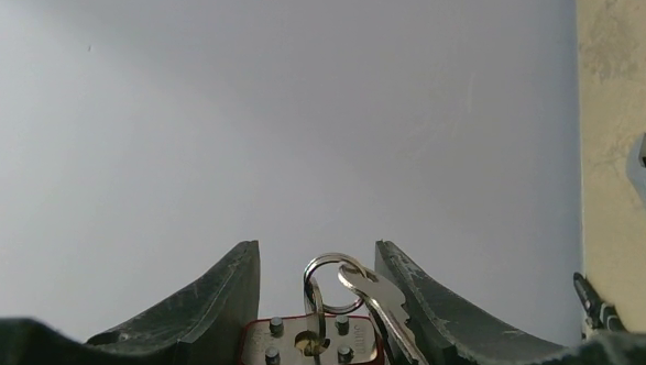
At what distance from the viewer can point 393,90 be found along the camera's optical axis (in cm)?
68.4

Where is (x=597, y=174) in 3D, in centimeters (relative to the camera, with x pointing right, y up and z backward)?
(32.0, 1.0, -55.4)

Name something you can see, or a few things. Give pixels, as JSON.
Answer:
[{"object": "ring", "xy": [334, 273]}]

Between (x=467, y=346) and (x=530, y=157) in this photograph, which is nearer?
(x=467, y=346)

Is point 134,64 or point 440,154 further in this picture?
point 134,64

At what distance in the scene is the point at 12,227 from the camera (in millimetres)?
702

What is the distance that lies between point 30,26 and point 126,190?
308 millimetres

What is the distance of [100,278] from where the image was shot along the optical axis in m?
0.684

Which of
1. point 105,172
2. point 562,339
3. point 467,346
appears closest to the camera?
point 467,346

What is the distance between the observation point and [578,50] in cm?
60.7

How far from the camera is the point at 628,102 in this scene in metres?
0.492

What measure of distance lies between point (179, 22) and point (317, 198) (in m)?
0.340

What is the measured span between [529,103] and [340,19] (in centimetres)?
29.8

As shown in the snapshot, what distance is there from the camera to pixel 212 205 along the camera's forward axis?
68.4cm

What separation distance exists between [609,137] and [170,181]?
0.568 meters

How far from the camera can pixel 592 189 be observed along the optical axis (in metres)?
0.561

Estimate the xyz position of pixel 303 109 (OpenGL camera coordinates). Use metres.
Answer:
(-0.029, 0.106, -0.690)

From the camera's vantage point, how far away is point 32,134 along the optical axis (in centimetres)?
71.6
